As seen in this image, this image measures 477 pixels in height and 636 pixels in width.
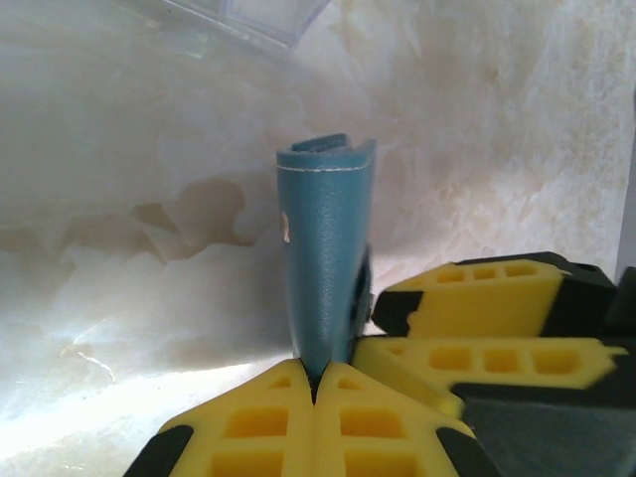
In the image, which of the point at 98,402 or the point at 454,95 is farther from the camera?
the point at 454,95

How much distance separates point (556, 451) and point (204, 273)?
113mm

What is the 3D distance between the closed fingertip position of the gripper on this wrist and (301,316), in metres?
0.021

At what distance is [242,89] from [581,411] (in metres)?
0.135

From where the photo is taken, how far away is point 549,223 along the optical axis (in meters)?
0.347

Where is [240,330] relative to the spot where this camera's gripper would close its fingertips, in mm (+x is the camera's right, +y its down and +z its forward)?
(-29, 1, 61)

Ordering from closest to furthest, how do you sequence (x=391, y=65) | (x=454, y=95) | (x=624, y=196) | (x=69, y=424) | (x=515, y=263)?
(x=69, y=424) < (x=515, y=263) < (x=391, y=65) < (x=454, y=95) < (x=624, y=196)

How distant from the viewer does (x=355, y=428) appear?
0.072 metres

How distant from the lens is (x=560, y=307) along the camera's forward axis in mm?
128

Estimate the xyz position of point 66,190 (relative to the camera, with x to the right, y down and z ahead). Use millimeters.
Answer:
(-70, -15, 111)

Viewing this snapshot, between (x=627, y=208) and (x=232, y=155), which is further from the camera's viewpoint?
(x=627, y=208)

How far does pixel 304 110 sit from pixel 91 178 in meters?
0.085

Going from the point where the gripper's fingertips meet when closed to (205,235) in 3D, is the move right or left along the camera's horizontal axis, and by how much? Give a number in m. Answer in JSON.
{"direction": "left", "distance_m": 0.039}

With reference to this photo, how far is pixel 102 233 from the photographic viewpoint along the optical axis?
11.8cm

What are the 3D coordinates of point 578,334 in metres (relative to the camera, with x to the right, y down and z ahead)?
(0.090, 0.031, 0.130)

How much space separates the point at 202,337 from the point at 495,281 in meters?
0.106

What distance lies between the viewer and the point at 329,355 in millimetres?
86

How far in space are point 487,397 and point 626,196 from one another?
578 millimetres

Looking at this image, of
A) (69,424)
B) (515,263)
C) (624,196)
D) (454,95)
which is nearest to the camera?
(69,424)

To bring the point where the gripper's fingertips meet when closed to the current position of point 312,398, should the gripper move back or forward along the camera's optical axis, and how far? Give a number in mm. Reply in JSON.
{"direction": "back", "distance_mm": 20}

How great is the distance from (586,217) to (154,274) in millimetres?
449

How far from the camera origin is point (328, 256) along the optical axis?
80mm

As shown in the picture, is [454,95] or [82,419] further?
[454,95]

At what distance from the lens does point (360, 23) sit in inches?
6.82

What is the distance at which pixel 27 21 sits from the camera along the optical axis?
0.329ft

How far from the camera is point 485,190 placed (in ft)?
0.871

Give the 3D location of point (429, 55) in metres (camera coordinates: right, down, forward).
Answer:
(0.063, -0.100, 0.208)
